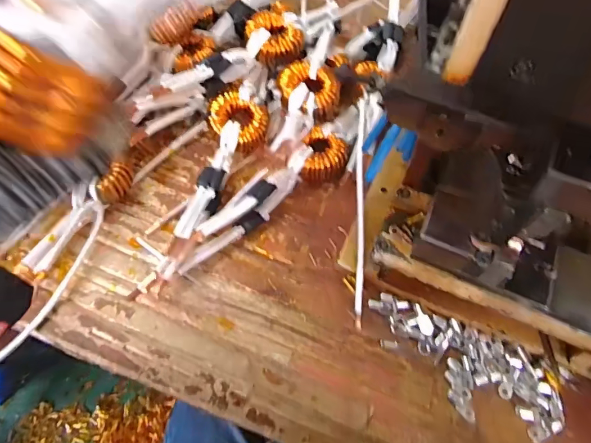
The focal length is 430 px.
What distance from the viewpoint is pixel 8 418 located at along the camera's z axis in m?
1.026

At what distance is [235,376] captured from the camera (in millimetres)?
449

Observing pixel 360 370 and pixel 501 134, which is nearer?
pixel 501 134

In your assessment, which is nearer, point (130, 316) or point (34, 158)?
point (34, 158)

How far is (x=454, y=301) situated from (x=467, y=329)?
32mm

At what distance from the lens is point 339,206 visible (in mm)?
558

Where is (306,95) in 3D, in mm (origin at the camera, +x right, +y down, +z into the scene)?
(14, -159, 551)

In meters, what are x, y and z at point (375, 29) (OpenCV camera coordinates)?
(0.123, -0.295, 0.667)

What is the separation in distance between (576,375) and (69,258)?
0.570 metres

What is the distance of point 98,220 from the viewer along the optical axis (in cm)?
51.1

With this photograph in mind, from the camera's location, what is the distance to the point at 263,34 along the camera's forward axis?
57.6 cm

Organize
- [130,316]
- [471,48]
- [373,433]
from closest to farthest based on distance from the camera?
[471,48], [373,433], [130,316]

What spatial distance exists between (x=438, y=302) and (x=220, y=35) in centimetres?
46.9

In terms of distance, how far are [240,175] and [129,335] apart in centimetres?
23.9

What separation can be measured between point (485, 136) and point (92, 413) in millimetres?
1093

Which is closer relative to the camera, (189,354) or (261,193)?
(189,354)

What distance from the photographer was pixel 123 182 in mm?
523

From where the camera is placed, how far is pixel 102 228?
522 millimetres

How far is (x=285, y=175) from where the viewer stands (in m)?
0.533

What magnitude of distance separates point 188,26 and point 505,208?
0.458m

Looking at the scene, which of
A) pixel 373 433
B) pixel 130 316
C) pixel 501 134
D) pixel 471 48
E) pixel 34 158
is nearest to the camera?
pixel 34 158

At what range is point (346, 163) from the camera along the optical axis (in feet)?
1.841

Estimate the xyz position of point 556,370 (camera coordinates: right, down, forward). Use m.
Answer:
(0.267, 0.152, 0.445)
